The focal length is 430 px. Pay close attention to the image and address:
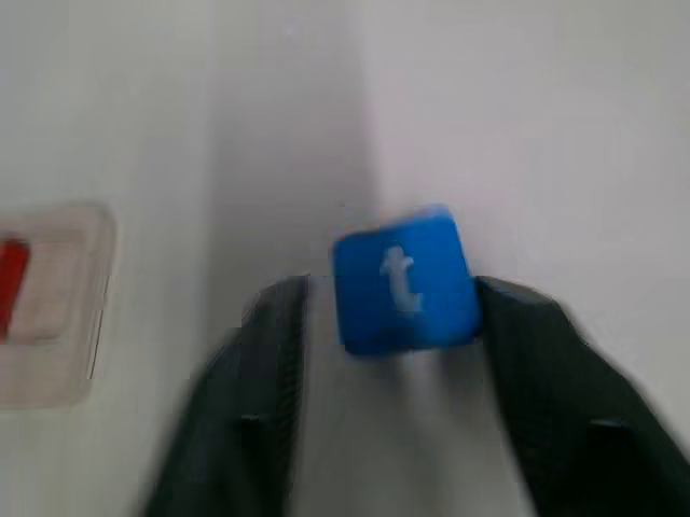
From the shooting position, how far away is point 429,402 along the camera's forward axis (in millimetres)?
92

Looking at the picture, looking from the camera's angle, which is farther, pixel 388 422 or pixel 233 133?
pixel 233 133

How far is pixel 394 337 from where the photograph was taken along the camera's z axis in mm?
92

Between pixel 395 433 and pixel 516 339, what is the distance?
3.5 cm

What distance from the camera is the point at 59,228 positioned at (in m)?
0.131

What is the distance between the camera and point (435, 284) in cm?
9.4

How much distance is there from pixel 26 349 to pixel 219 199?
0.069m

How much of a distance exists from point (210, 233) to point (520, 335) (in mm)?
88

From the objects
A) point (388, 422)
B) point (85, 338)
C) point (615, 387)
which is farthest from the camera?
point (85, 338)

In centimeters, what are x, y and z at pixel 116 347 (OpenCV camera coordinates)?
(-6.2, 2.5, 11.7)

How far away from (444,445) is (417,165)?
0.072m

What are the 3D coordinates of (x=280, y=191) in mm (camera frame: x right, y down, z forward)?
(-17, -19, 124)

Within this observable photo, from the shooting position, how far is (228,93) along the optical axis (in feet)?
0.455

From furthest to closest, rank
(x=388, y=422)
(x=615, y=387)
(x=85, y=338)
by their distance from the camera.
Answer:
(x=85, y=338)
(x=388, y=422)
(x=615, y=387)

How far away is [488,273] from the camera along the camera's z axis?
0.327 feet

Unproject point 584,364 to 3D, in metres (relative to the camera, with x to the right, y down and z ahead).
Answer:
(0.040, 0.017, 0.069)

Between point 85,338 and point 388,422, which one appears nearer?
point 388,422

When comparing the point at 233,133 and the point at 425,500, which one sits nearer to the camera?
the point at 425,500

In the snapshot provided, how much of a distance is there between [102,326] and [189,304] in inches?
1.01

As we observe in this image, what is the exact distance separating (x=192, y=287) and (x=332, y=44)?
0.292 feet

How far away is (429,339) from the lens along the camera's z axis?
0.300ft

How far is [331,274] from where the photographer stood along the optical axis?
11.0cm

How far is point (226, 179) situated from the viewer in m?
0.128
